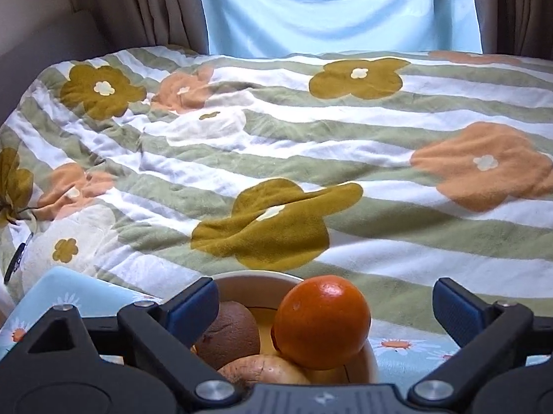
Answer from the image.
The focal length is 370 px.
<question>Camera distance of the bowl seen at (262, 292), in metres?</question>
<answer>0.290 metres</answer>
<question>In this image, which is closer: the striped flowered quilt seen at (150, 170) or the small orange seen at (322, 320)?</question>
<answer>the small orange</answer>
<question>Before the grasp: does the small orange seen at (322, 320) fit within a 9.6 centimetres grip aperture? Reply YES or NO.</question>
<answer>YES</answer>
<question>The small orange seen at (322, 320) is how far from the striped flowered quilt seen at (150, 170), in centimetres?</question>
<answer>80.5 centimetres</answer>
